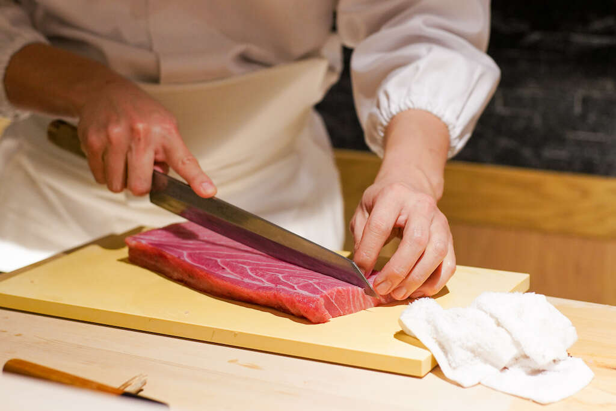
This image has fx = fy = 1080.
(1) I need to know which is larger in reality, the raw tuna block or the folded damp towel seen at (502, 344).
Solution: The raw tuna block
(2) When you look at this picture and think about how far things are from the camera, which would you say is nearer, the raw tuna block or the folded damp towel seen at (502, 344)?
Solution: The folded damp towel
